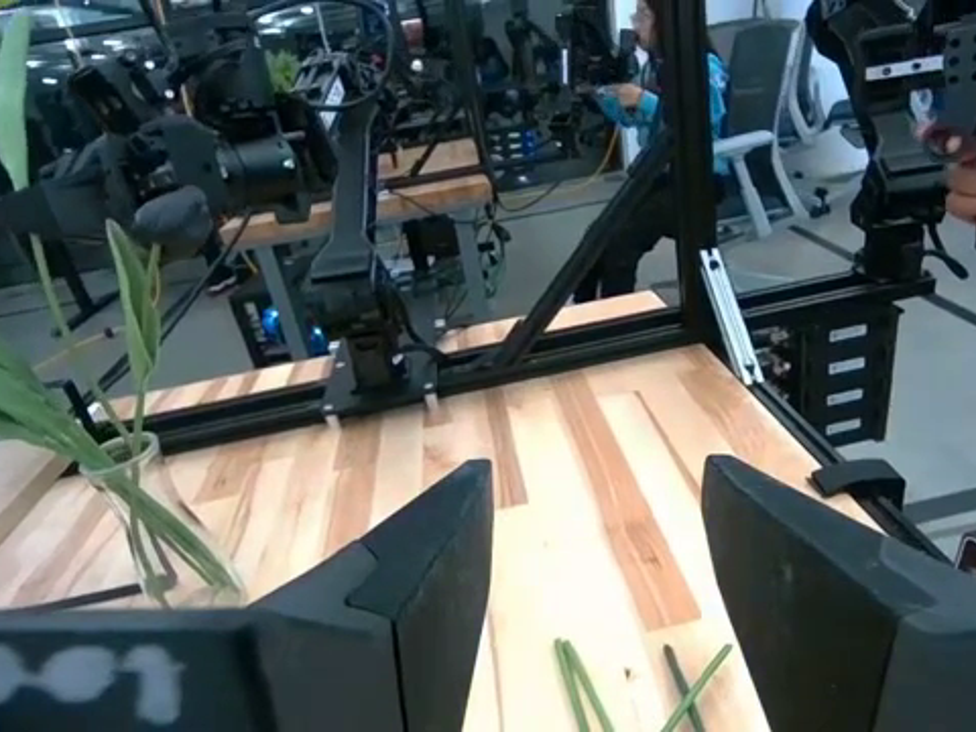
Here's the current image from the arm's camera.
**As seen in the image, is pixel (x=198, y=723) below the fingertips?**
yes

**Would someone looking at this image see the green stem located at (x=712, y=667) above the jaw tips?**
no

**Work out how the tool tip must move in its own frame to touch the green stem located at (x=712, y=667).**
right by 8.3 centimeters / down by 22.4 centimeters / forward by 19.0 centimeters

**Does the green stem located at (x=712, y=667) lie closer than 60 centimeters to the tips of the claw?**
yes

